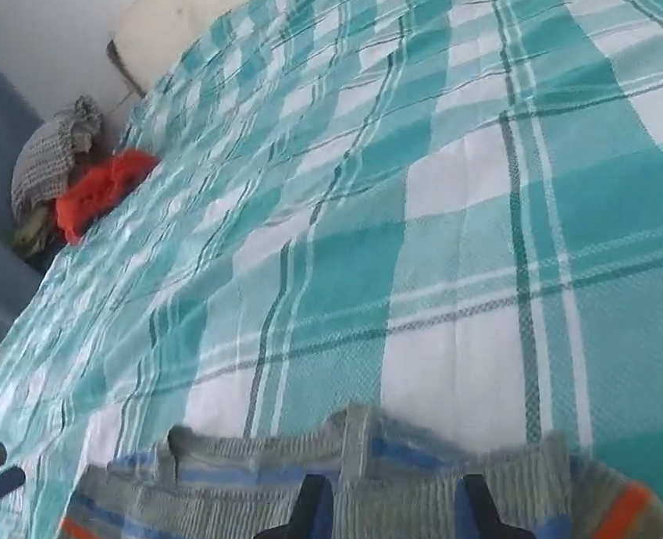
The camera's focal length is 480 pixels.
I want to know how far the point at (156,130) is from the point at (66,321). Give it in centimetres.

Around 90.8 centimetres, point to point.

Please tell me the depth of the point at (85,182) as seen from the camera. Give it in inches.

That's 53.5 inches.

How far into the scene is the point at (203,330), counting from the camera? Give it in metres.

That's 0.381 metres.

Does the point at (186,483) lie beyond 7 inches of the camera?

Yes

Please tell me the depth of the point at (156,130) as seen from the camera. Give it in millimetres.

Estimated at 1480 millimetres.

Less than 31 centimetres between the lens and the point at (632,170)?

Yes

